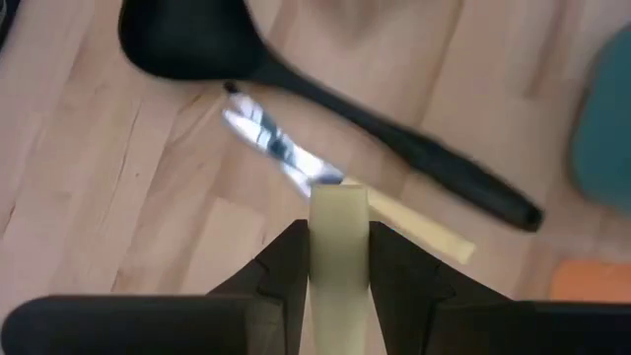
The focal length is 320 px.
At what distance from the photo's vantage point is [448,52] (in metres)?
0.255

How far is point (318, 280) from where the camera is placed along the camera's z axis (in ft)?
0.324

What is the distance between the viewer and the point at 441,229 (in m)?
0.239

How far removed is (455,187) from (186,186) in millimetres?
203

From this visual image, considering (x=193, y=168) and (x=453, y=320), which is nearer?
(x=453, y=320)

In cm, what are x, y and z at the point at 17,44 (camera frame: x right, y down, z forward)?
(-23.4, -10.7, 25.2)

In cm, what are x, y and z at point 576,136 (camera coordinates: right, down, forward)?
(20.2, -3.3, 24.2)

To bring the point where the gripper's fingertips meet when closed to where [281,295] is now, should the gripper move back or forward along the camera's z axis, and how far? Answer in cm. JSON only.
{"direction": "back", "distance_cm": 4.9}

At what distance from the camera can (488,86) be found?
0.834ft

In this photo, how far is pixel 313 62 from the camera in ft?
0.831

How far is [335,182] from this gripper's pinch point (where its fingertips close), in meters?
0.137

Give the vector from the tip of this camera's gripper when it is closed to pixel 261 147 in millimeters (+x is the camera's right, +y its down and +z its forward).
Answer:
(-50, -44, 140)

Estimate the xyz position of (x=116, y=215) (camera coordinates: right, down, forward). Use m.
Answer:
(-0.152, 0.027, 0.247)

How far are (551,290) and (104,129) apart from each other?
0.373m

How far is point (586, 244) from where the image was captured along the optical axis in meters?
0.249

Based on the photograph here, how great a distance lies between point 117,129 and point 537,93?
336 mm

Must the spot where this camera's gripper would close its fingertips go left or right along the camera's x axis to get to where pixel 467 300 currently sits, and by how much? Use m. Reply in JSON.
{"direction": "right", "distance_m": 0.018}

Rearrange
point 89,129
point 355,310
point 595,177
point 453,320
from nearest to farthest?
point 453,320 < point 355,310 < point 595,177 < point 89,129

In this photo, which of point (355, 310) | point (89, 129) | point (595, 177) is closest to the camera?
point (355, 310)

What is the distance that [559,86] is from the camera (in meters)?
0.254

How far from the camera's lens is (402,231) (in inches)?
9.68

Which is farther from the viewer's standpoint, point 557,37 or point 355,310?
point 557,37

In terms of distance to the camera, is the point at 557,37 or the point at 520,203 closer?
the point at 520,203

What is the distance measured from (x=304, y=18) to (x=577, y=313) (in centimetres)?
26.6

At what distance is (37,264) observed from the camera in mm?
245

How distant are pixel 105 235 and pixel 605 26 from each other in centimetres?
43.1

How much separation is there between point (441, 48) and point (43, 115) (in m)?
0.320
